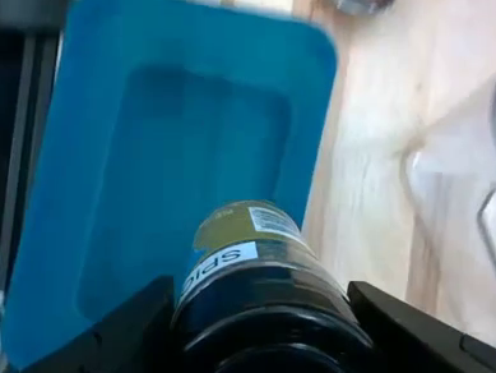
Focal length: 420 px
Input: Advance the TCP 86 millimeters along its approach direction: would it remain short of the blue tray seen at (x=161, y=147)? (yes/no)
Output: Yes
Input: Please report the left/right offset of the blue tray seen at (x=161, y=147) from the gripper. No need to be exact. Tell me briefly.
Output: Close to 50 millimeters left.
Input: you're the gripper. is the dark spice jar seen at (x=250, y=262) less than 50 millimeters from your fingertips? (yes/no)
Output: Yes
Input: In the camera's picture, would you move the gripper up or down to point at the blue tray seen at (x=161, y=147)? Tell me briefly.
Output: Should be up.
